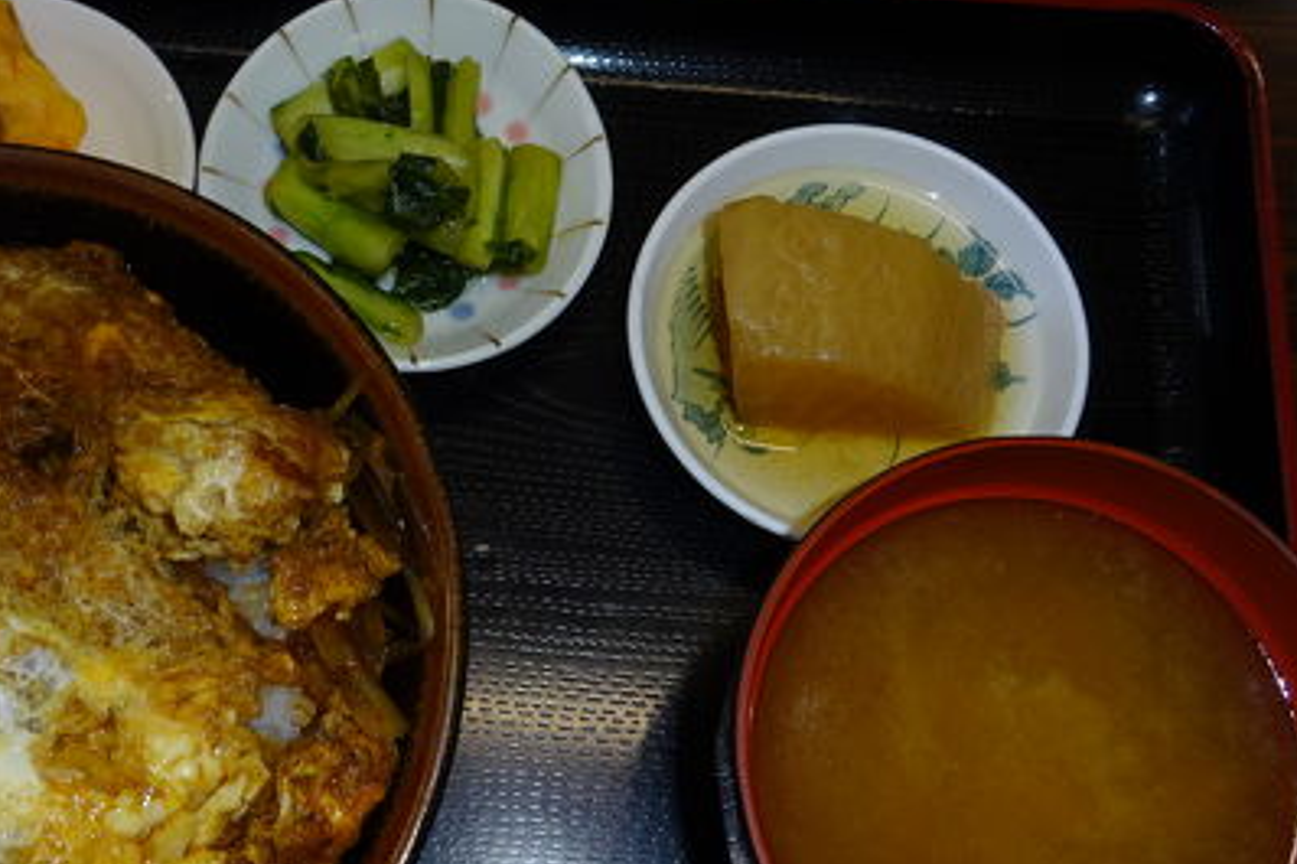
Query: Compute the depth of the small white dish at (894, 203) in camera coordinates. Use cm. Leave out the unit.
Result: 46.3
Query: depth of the point at (611, 608)
Use cm. Leave out the unit.
Result: 42.9
Query: Guess how far the point at (976, 30) is from the lens. Use cm. Leave out the unit.
Result: 46.4
Query: Give me the depth of the point at (699, 105). Use cm. Leave out the unit.
Result: 47.0
Query: distance from camera to the point at (523, 598) in cm? Leave out the unit.
Result: 42.9
